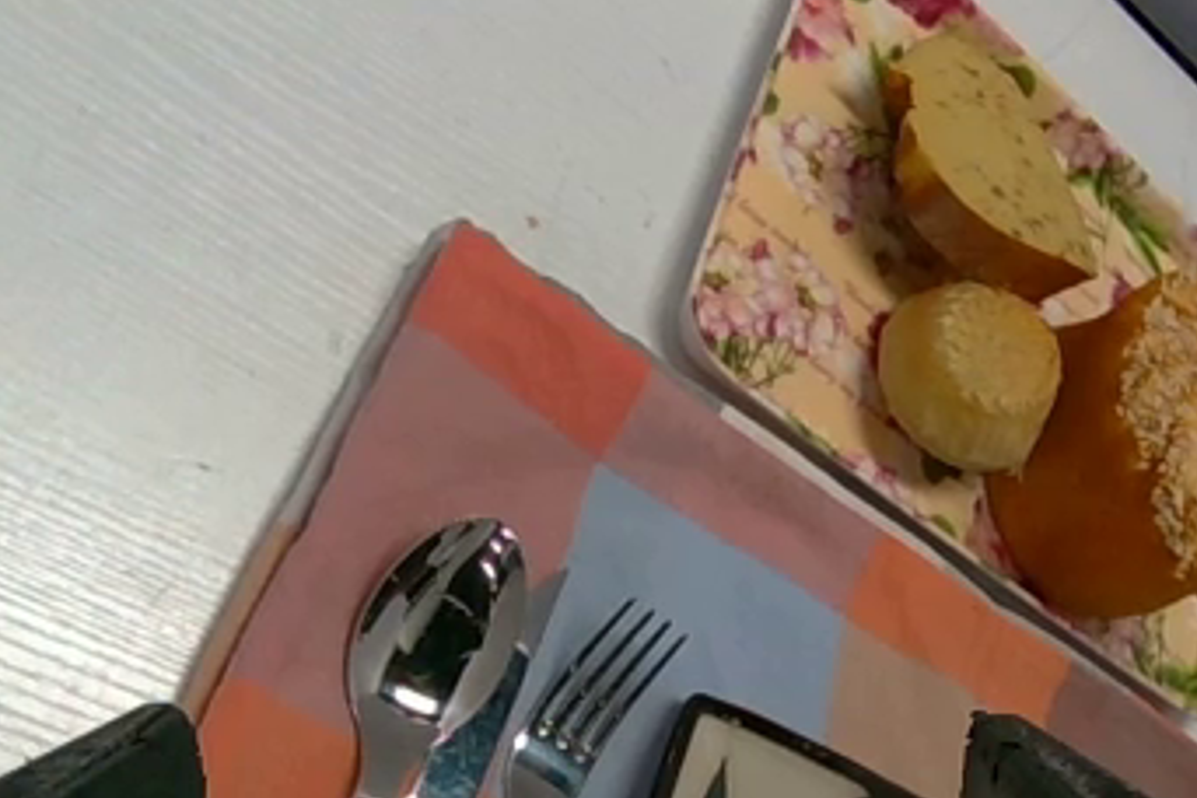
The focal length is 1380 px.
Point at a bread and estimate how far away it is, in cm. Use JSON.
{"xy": [967, 355], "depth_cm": 45.3}
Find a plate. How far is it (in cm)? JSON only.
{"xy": [810, 257], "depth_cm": 47.3}
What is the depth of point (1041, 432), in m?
0.474
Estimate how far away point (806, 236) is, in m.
0.475
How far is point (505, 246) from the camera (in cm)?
40.7
